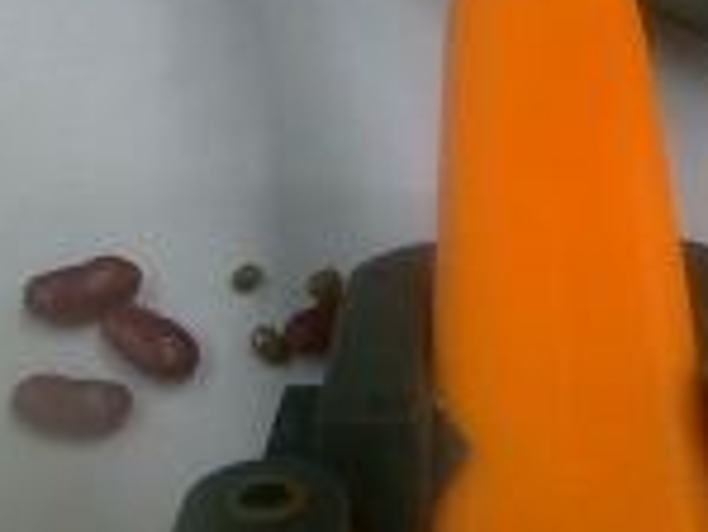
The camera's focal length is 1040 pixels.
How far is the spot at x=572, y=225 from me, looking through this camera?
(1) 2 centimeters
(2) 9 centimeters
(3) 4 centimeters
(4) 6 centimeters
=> (2)
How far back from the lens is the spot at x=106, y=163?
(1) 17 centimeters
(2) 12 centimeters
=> (1)
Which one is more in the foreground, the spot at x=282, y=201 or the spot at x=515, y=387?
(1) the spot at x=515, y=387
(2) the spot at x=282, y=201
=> (1)
